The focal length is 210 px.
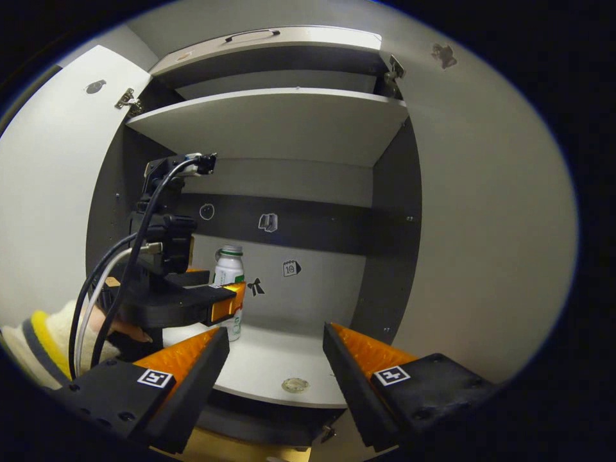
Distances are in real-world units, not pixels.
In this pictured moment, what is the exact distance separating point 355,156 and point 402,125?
0.150 meters

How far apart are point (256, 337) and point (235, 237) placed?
25.1 centimetres

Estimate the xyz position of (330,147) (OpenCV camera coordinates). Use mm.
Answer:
(50, -183, 367)

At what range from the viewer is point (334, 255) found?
423 mm

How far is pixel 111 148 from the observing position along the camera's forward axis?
0.679ft

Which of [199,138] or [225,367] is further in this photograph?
[199,138]

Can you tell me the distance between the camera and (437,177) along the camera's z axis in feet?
0.457

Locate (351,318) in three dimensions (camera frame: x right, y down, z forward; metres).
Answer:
(0.106, 0.219, 0.415)

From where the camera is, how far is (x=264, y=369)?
239 millimetres

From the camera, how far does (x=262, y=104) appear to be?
23.8cm

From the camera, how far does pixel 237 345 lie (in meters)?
0.296

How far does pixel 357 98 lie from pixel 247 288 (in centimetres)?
45.6

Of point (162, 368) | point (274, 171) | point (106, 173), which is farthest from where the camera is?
point (274, 171)

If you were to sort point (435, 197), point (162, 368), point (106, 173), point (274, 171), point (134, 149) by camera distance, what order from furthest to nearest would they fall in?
1. point (274, 171)
2. point (134, 149)
3. point (106, 173)
4. point (435, 197)
5. point (162, 368)

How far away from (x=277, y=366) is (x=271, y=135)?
0.451 meters

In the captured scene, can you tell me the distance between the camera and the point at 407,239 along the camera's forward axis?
22.9 centimetres

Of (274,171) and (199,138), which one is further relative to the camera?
(274,171)

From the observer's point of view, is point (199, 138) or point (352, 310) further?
point (352, 310)

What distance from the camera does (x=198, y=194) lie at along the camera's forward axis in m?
0.447

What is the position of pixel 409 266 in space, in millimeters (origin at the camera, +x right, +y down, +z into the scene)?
(117, 44, 211)

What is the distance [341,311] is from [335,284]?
0.242ft

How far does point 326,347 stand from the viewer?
12.8 cm

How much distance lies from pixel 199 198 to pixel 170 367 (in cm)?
46.4
